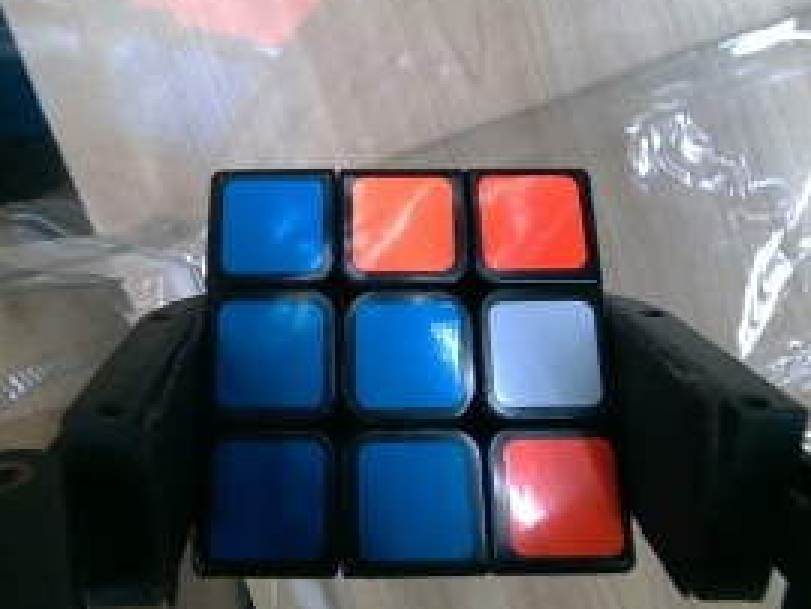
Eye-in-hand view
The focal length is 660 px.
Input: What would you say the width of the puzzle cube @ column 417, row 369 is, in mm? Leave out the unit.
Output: 54
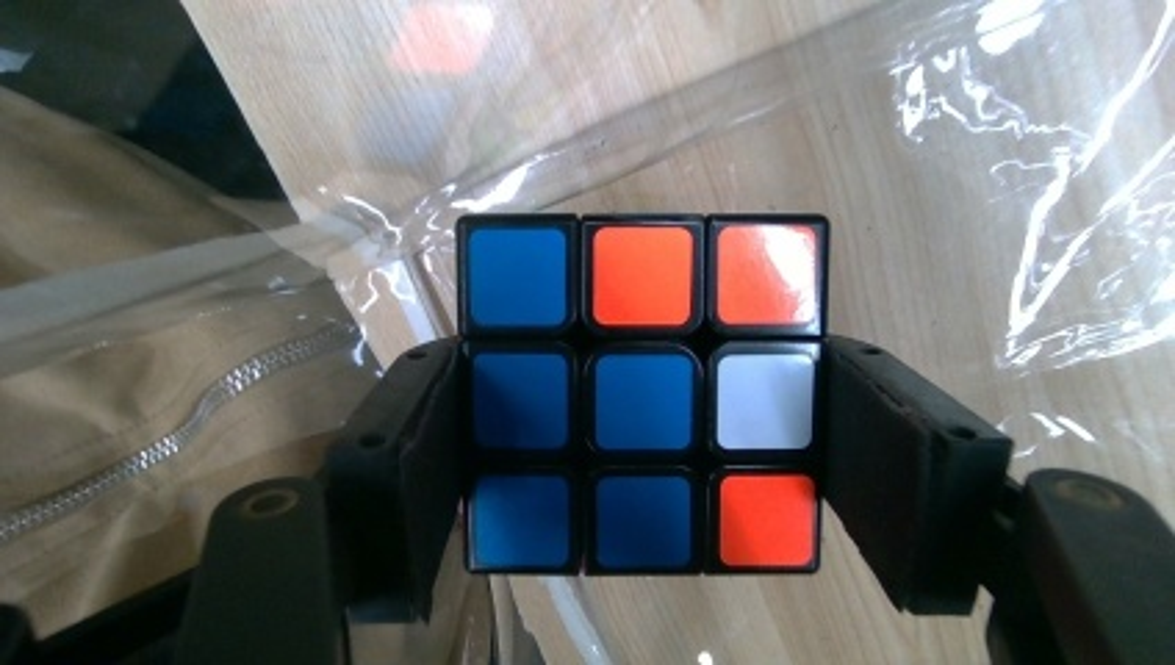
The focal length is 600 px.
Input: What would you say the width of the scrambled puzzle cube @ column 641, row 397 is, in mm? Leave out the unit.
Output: 55
